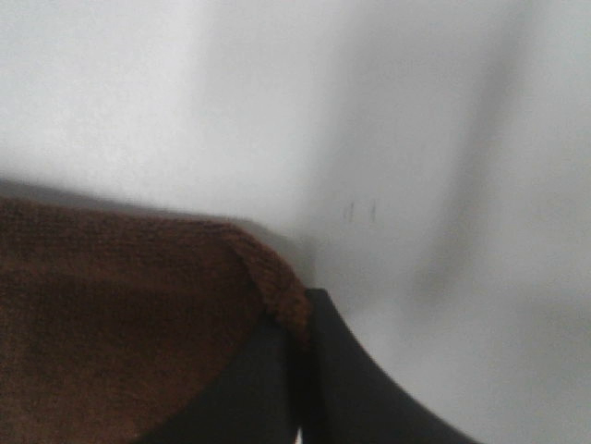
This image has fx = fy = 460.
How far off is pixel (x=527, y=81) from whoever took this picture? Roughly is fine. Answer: 5in
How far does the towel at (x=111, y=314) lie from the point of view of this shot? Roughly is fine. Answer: 5in
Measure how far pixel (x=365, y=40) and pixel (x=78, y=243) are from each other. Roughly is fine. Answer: 4in
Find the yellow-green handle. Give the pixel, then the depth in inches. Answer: There isn't a yellow-green handle in this view.
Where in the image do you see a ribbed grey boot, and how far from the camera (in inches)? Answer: I don't see any ribbed grey boot in this image.
